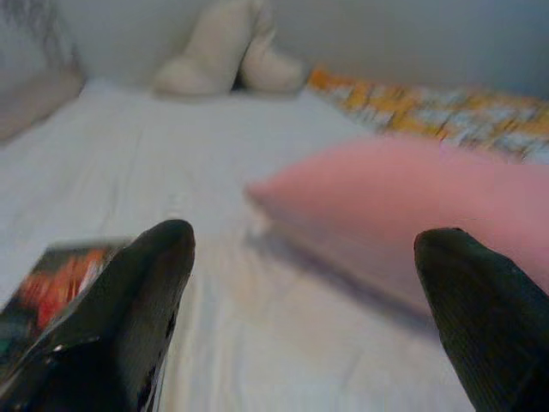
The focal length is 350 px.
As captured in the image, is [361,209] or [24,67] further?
[24,67]

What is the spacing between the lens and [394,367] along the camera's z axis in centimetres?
29.4

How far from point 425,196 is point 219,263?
0.752 ft

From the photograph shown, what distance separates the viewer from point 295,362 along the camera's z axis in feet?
0.964

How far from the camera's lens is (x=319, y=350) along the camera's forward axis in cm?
30.5

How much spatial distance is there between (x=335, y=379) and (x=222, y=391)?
90 mm

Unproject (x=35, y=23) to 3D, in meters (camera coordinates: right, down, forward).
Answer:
(-0.658, -0.506, 0.960)

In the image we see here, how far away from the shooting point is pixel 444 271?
86 millimetres

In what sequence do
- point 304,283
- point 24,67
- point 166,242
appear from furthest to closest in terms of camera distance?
point 24,67 > point 304,283 > point 166,242

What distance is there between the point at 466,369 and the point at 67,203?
55.3 centimetres

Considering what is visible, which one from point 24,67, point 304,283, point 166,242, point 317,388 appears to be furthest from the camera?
point 24,67

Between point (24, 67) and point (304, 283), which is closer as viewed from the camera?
point (304, 283)

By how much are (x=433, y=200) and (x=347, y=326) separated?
0.139 meters

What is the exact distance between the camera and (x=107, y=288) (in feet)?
0.213

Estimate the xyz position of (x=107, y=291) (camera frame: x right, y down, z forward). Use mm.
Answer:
(-31, 15, 64)

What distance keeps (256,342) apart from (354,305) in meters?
0.107

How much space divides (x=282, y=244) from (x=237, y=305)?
11.4cm

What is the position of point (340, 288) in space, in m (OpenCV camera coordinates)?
(0.068, 0.086, 0.371)

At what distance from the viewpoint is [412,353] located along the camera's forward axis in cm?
30.7

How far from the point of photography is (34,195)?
52.9 centimetres

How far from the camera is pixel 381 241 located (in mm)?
294

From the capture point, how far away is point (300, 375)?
0.284 m

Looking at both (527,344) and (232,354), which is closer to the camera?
(527,344)
